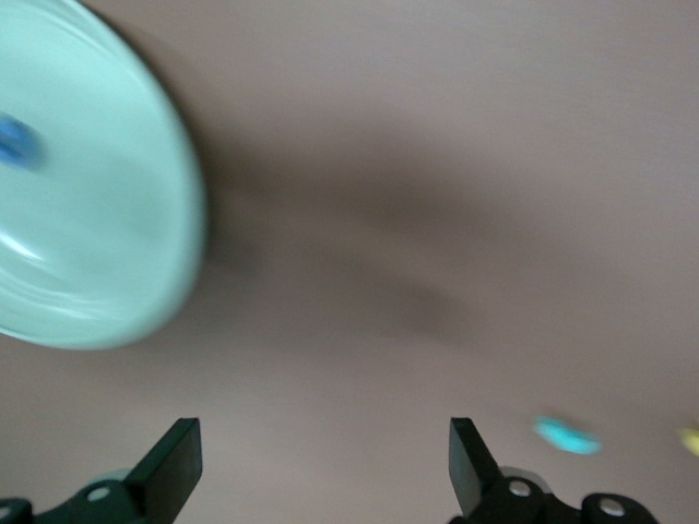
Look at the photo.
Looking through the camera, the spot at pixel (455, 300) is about 24.5 cm away.
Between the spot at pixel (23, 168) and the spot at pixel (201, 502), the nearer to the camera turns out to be the spot at pixel (23, 168).
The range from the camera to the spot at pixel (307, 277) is 24.9 cm.
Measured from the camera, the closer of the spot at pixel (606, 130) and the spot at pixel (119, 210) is the spot at pixel (606, 130).
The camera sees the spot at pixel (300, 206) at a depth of 23.1 cm.
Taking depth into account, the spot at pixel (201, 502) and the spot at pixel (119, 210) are 25.3 cm apart.
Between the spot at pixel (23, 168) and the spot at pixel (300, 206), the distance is 15.7 cm.
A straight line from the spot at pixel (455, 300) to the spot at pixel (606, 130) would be 11.4 cm long.
